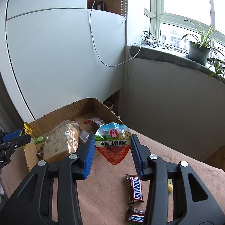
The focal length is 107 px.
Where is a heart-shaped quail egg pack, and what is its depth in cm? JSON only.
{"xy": [113, 143], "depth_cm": 11.0}
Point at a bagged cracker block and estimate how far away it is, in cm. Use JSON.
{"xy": [59, 143], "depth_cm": 19.5}
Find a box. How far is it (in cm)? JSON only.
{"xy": [54, 119], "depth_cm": 30.3}
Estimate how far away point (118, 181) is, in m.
0.204
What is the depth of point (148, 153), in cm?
8.1
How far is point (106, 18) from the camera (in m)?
0.371
